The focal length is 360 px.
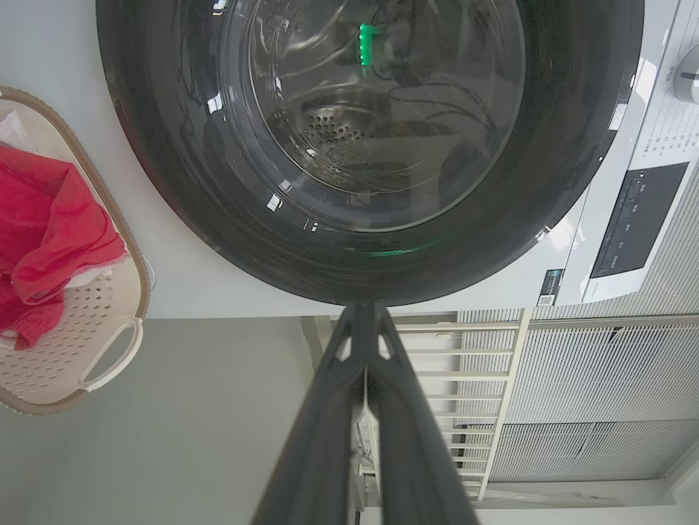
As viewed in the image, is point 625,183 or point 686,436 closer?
point 625,183

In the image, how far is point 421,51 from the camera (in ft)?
1.18

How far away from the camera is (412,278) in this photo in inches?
17.03

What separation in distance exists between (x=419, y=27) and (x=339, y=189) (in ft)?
0.64

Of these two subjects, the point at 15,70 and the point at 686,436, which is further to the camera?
the point at 686,436

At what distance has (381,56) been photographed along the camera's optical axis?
0.37 metres

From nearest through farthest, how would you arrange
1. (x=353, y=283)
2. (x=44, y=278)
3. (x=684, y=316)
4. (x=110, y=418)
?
(x=44, y=278), (x=353, y=283), (x=110, y=418), (x=684, y=316)

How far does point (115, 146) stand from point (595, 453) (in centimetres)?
261.8

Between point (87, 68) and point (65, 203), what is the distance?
0.464 feet

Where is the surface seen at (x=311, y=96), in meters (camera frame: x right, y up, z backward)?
(-0.042, 0.189, -0.402)

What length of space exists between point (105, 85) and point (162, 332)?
1.773 ft

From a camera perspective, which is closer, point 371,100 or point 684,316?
point 371,100

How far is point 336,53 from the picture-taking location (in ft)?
1.24

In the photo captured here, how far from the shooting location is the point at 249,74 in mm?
388

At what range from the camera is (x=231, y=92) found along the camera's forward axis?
15.38 inches

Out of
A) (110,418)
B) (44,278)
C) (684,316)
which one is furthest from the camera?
(684,316)

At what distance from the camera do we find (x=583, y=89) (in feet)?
0.98

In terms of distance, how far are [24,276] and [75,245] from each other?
50mm

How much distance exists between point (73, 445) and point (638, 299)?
1.83m

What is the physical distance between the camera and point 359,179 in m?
0.44

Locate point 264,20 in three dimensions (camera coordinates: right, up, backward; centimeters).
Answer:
(-8.7, 25.0, -35.9)

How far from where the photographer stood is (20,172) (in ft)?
1.11

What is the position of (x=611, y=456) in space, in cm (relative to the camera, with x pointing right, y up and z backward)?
(151.9, -112.4, -196.9)
